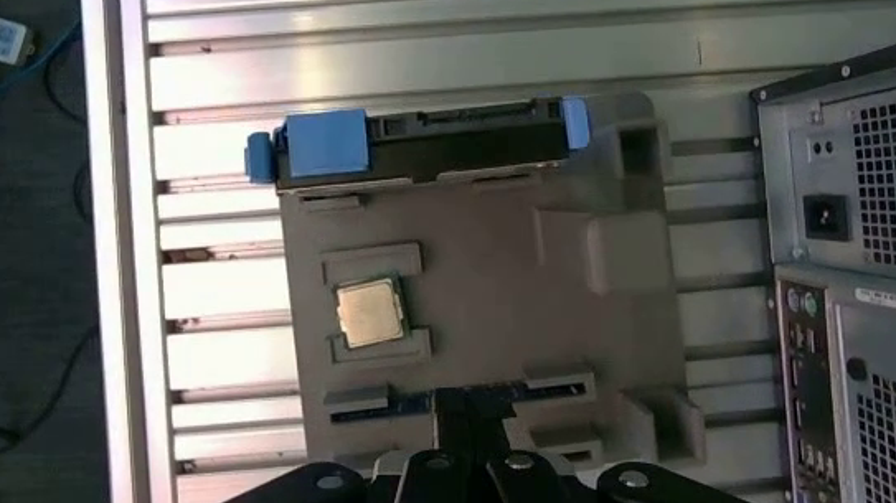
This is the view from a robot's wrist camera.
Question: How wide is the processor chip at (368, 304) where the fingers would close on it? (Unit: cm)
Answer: 3.5 centimeters

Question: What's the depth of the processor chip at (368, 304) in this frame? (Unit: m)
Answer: 0.354 meters

